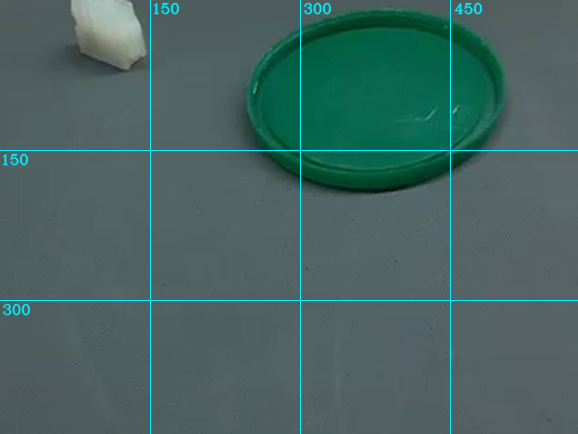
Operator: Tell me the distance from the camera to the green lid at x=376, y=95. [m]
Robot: I'd say 0.383 meters.
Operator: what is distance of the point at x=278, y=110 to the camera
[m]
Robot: That's 0.382 meters.
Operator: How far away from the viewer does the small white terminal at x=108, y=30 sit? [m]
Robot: That's 0.401 meters.
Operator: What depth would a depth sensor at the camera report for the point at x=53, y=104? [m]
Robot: I'd estimate 0.401 meters.
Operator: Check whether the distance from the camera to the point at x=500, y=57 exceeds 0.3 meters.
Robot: yes
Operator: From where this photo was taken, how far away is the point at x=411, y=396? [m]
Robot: Looks like 0.301 meters.
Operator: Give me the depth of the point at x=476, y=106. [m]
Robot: 0.374 meters from the camera.
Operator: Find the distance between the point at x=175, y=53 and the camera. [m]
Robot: The point at x=175, y=53 sits about 0.416 meters away.
